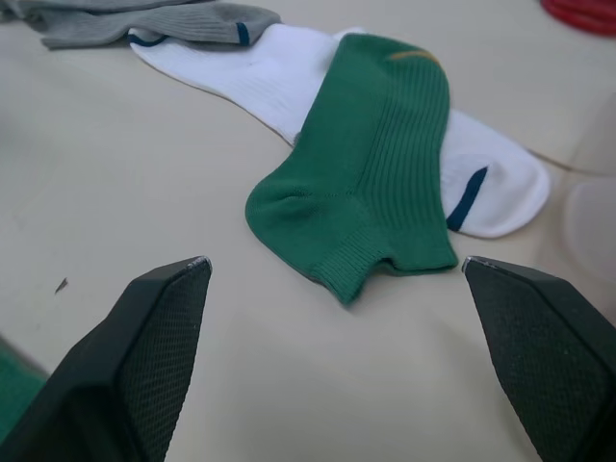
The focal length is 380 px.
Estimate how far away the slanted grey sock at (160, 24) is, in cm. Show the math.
Real span ≈ 18.5 cm
Edge pixels: (45, 27), (278, 22)
Span in the image = √((278 - 45)² + (27 - 22)²) = 233 px
Distance from the camera = focal length × real span / span in the image = 380 × 18.5 / 233 = 30.2 cm
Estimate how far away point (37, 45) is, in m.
0.286
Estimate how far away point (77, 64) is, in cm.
27.0
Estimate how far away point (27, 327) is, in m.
0.147
